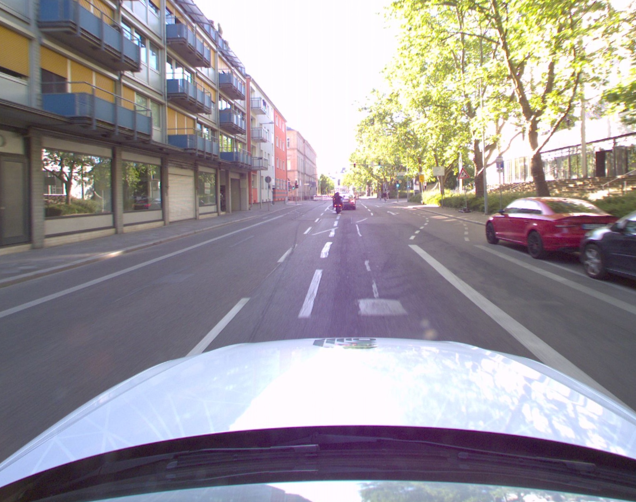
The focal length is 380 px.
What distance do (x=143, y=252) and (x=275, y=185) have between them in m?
36.8

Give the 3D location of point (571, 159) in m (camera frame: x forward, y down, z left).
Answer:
(34.52, -8.55, -24.24)

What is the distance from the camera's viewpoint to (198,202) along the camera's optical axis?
926 inches

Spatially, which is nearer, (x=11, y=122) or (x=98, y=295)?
(x=98, y=295)

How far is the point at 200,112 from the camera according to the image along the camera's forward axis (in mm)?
22094

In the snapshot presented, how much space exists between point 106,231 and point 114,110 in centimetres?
468

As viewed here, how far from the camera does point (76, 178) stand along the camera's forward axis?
19.7 m

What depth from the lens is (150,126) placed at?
14713 mm

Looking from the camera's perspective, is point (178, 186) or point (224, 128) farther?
point (224, 128)

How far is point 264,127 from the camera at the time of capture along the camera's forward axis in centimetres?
4153

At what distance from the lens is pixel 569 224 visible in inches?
312

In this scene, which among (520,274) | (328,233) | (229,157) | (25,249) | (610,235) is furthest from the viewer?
(229,157)

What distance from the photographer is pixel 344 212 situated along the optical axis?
28170 mm

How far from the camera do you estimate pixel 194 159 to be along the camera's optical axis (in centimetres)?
2251

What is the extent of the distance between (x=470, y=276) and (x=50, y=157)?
14.6 metres

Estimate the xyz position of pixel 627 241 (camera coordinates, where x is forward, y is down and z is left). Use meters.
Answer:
(5.79, -0.15, -4.84)

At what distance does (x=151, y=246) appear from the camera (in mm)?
13401

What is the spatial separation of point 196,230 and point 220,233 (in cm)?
196

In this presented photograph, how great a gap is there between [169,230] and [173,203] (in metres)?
3.74

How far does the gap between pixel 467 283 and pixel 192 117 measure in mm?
20169

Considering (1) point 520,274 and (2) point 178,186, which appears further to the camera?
(2) point 178,186

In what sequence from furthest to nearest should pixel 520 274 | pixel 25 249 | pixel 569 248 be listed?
pixel 25 249 → pixel 569 248 → pixel 520 274

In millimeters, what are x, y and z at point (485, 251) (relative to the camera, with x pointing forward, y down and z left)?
(9666, -1, -4283)
